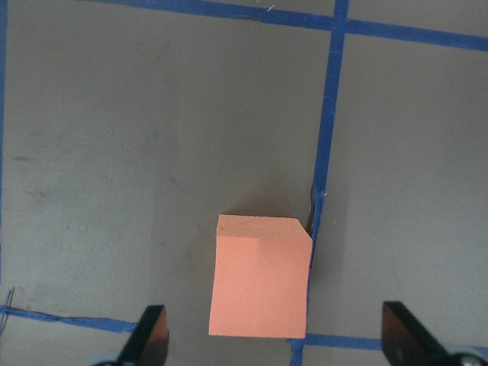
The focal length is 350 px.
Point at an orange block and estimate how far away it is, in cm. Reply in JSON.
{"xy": [263, 252], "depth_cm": 20.8}
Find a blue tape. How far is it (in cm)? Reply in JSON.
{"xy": [107, 324], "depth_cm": 27.3}
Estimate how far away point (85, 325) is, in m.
0.27
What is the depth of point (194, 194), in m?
0.26
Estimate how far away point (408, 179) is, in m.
0.27
